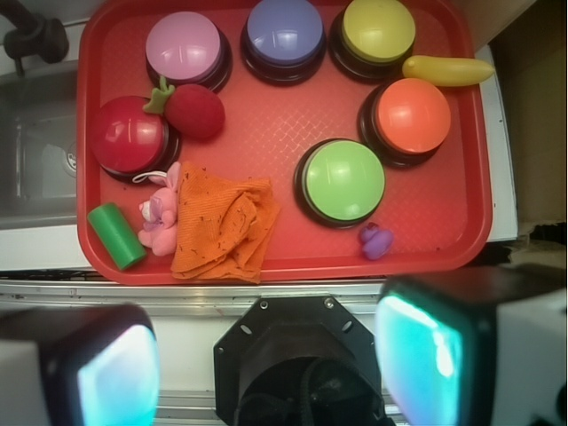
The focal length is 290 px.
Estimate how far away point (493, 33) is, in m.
0.29
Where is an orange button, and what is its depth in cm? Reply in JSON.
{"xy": [413, 115], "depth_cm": 27.0}
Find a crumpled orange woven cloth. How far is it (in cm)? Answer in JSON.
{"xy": [222, 222], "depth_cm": 25.6}
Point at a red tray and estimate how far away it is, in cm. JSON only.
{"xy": [284, 124], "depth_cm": 29.5}
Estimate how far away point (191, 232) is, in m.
0.25
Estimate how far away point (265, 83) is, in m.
0.30
